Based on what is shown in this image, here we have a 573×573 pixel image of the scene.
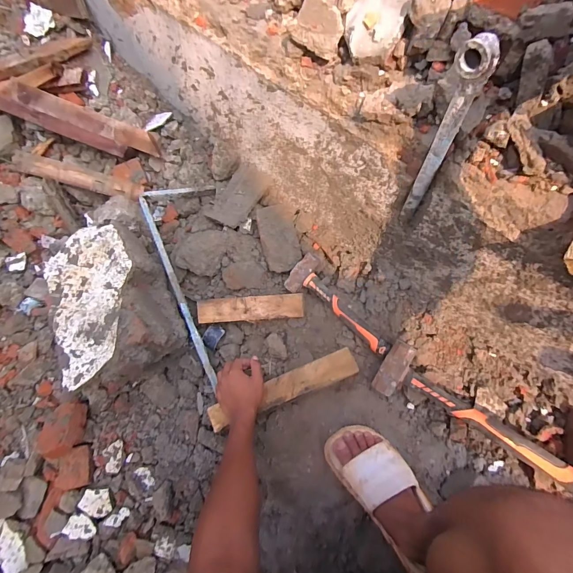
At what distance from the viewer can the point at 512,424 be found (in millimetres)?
605

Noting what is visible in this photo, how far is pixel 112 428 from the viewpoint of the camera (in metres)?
0.729

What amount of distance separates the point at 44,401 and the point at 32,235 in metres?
0.456

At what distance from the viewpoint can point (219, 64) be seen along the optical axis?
66.3 centimetres

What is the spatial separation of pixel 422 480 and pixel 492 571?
438 mm

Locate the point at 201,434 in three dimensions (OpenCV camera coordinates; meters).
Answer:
(-0.183, 0.317, 0.695)

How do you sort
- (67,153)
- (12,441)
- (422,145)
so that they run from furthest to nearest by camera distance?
1. (67,153)
2. (12,441)
3. (422,145)

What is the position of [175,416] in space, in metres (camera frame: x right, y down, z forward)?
(-0.251, 0.296, 0.738)

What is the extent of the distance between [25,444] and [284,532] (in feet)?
1.965

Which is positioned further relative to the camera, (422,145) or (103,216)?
(103,216)

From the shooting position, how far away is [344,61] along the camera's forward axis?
0.507 m

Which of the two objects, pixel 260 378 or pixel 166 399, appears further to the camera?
pixel 166 399

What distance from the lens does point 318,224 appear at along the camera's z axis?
2.704ft

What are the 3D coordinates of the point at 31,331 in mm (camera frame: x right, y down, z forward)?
(-635, 113, 808)

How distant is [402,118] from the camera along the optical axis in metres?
0.460

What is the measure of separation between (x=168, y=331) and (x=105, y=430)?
0.880ft

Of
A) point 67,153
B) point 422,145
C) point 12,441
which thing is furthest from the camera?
point 67,153

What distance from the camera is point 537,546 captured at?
21.0cm

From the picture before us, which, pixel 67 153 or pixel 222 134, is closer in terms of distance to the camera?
pixel 222 134

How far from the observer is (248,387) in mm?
651

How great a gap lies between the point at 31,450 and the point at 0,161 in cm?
80.8

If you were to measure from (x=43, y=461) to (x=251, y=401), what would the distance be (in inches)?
18.98

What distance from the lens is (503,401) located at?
62.0 centimetres
